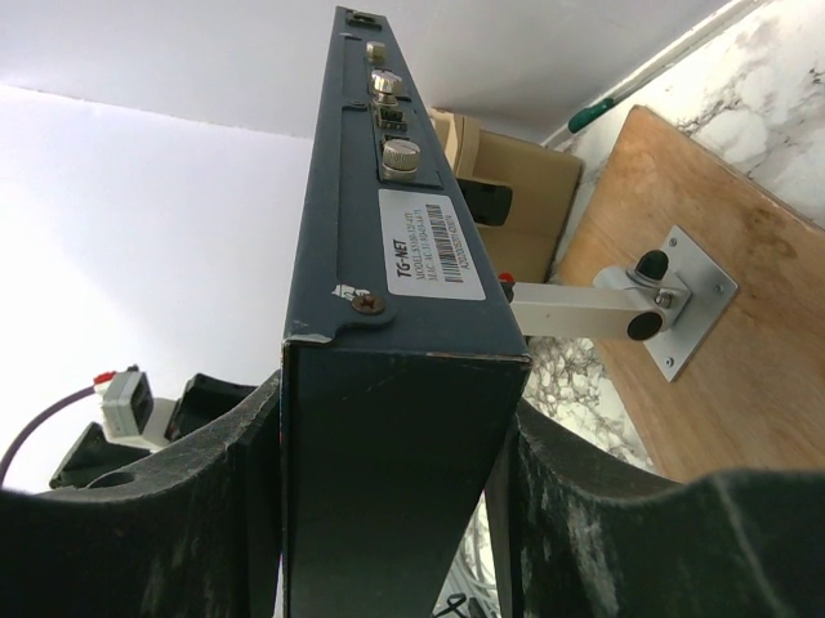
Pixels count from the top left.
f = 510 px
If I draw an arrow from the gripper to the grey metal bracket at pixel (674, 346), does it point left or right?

right

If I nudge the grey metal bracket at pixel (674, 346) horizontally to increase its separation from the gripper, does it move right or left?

right

